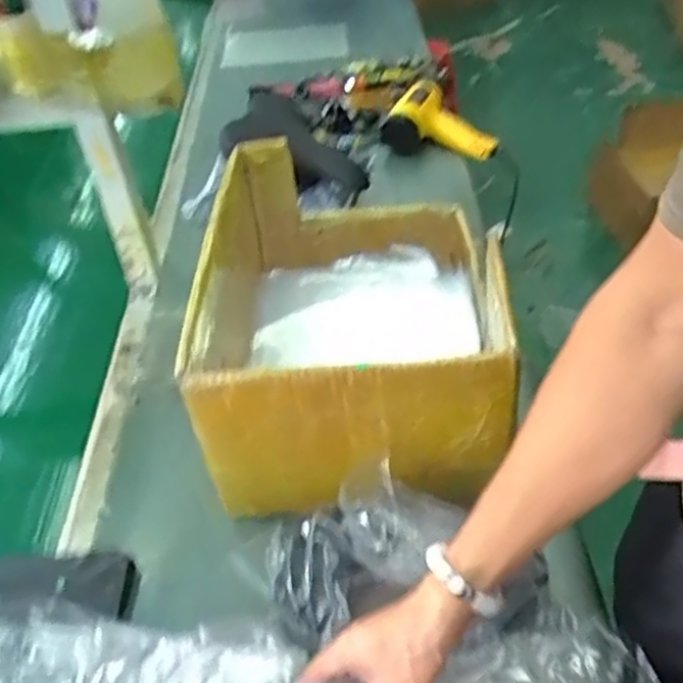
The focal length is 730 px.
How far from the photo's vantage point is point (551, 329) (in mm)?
2121

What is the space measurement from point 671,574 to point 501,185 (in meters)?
2.097

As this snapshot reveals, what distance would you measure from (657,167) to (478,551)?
6.790 ft

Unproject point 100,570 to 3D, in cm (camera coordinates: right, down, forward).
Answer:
(-23.5, 22.3, 71.3)

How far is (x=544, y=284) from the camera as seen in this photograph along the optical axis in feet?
7.265

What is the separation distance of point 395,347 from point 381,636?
512mm

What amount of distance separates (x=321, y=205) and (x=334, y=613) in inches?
29.84

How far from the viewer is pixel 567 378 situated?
1.524ft

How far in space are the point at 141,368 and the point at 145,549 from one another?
0.912ft

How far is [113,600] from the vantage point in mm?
674

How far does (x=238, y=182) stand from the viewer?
0.885 m

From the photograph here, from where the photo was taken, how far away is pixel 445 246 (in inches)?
39.49

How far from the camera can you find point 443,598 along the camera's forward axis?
1.604ft

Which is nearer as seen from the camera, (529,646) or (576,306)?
(529,646)

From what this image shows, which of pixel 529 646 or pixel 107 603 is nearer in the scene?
pixel 529 646

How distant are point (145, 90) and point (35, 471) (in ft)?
2.907

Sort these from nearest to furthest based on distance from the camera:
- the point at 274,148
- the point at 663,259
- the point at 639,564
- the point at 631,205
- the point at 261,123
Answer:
the point at 663,259
the point at 639,564
the point at 274,148
the point at 261,123
the point at 631,205

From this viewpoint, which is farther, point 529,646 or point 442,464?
point 442,464

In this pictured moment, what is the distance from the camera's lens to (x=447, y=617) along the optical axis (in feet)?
1.597

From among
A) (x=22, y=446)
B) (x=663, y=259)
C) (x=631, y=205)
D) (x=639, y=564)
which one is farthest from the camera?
(x=631, y=205)

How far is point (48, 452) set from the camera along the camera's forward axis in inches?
59.10

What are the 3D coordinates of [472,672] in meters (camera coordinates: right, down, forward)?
(0.103, 0.260, 0.576)

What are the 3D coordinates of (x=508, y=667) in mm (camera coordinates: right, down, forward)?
(129, 251, 564)
